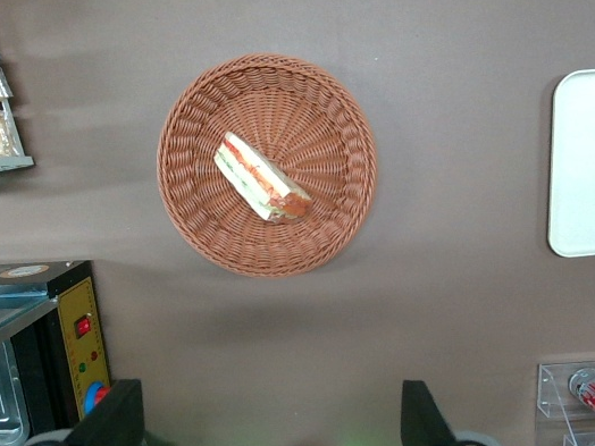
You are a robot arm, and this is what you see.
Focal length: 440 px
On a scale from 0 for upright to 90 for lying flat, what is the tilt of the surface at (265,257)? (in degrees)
43

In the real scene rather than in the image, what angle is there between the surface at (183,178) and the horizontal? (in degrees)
53

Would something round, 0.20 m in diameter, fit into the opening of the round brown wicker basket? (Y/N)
Y

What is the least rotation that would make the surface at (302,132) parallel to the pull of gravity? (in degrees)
88

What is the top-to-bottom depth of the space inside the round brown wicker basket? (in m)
0.04

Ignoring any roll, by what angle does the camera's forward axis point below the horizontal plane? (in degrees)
80

